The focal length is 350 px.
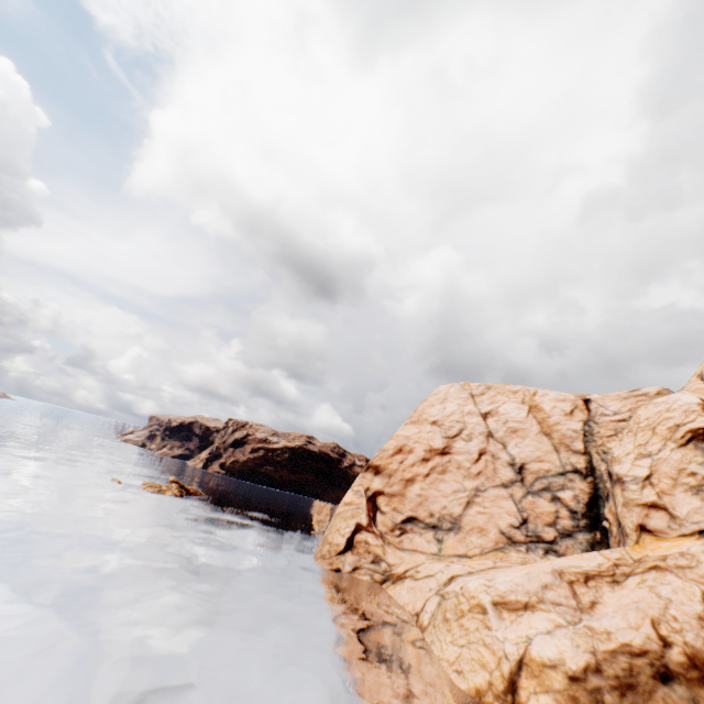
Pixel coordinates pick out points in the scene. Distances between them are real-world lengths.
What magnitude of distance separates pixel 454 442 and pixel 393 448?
346 inches

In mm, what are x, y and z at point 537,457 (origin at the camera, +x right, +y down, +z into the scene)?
(23054, 13066, 43781)

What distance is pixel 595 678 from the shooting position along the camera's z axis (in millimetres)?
16547

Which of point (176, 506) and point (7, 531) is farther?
point (176, 506)

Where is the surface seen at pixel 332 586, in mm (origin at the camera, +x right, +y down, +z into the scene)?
(-1641, 20016, 30000)

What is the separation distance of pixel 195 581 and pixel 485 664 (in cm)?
1888

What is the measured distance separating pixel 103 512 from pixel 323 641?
89.2 ft

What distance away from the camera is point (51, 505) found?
108ft

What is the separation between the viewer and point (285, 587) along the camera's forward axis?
89.1ft

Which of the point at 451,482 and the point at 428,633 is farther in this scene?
the point at 451,482

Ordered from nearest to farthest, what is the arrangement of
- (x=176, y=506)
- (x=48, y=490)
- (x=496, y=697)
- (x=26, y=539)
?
(x=496, y=697), (x=26, y=539), (x=48, y=490), (x=176, y=506)

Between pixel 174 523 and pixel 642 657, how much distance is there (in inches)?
1525

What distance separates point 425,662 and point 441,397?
38925 millimetres

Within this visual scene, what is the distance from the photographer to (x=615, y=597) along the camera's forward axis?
68.6 ft

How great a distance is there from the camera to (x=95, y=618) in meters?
17.3

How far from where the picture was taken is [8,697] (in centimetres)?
1175

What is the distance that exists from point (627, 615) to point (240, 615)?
21377 mm

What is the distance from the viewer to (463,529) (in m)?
40.8

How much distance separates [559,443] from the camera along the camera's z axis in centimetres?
4306

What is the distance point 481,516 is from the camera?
1613 inches

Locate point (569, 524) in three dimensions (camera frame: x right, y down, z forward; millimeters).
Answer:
(23222, 18401, 37625)

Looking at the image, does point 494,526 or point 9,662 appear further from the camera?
point 494,526

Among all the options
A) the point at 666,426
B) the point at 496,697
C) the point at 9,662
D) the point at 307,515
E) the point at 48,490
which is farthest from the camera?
the point at 307,515
